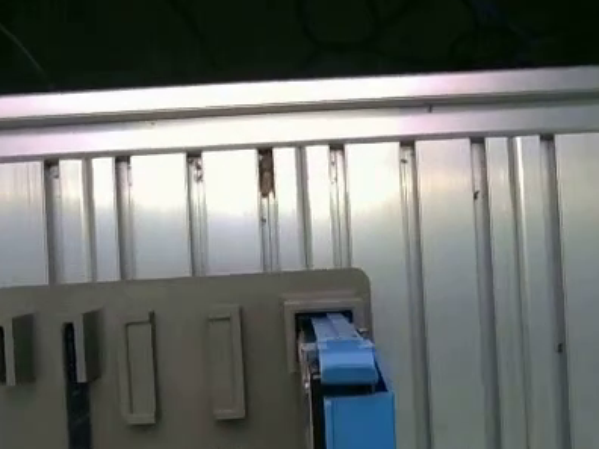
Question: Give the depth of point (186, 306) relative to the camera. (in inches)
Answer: 12.7 in

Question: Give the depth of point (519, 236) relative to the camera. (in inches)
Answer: 13.4 in

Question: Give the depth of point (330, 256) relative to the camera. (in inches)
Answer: 13.2 in

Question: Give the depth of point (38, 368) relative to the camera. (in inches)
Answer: 12.6 in

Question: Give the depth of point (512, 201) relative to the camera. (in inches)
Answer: 13.5 in

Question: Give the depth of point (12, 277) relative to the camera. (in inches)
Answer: 13.0 in

